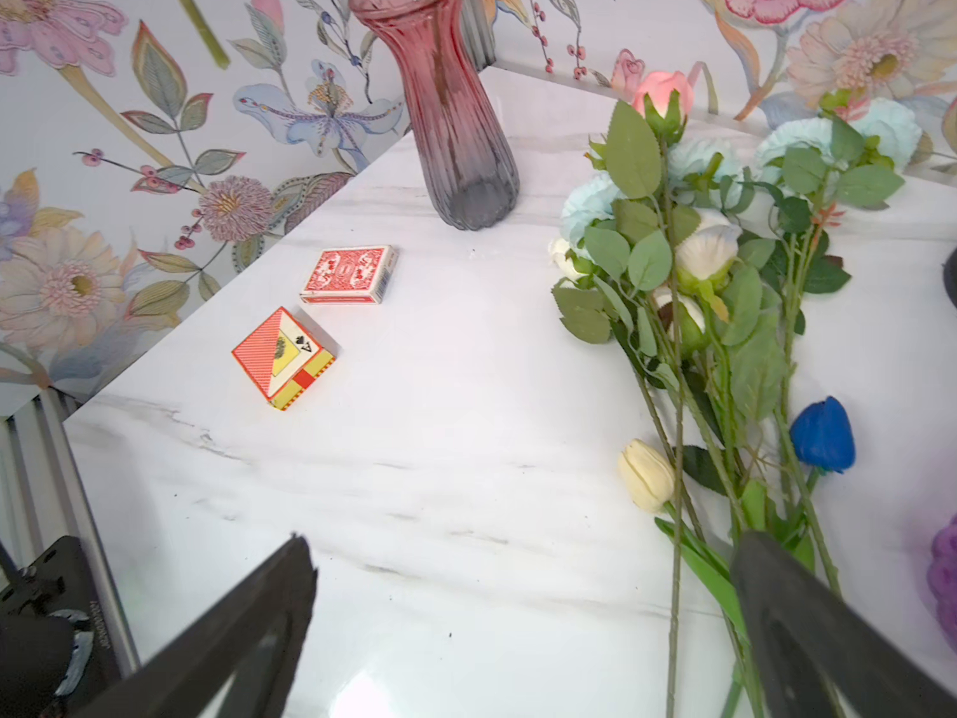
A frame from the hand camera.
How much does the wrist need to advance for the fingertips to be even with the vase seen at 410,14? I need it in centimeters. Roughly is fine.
32 centimeters

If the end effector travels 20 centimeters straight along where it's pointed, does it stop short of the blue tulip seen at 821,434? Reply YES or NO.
NO

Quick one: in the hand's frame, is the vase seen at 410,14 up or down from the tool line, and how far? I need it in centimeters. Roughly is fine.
14 centimeters up

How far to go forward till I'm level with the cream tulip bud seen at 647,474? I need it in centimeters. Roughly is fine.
15 centimeters

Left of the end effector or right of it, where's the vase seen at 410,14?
Left

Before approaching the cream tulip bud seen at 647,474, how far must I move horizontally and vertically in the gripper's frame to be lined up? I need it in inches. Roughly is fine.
3 inches to the right, 5 inches down

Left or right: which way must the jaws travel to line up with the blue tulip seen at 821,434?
Right

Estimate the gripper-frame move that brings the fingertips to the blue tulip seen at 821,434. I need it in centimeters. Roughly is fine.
19 centimeters to the right, 9 centimeters down, 15 centimeters forward

